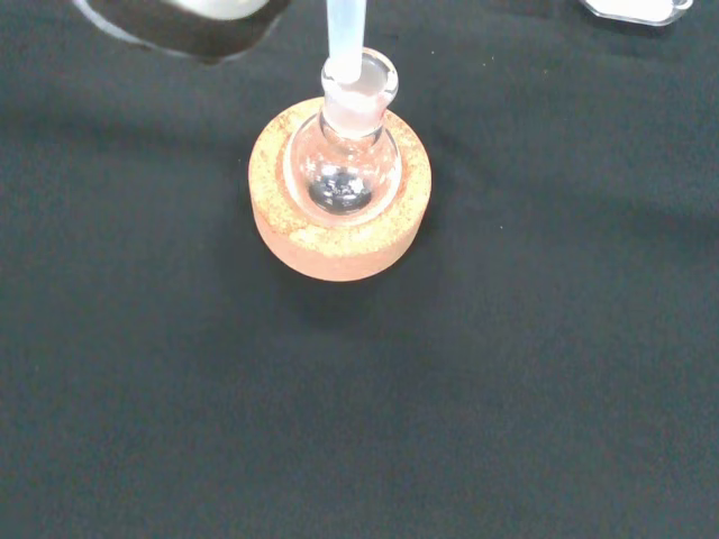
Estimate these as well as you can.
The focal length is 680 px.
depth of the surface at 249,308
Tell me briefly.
From the lens, the surface at 249,308 is about 298 millimeters away.

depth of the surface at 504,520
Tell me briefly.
From the lens, the surface at 504,520 is about 276 millimeters away.

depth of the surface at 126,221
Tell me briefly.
From the lens, the surface at 126,221 is about 307 millimeters away.

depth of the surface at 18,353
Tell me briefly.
From the lens, the surface at 18,353 is about 282 millimeters away.

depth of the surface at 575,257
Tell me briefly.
From the lens, the surface at 575,257 is about 321 millimeters away.

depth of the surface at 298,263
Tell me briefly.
From the lens, the surface at 298,263 is about 298 millimeters away.

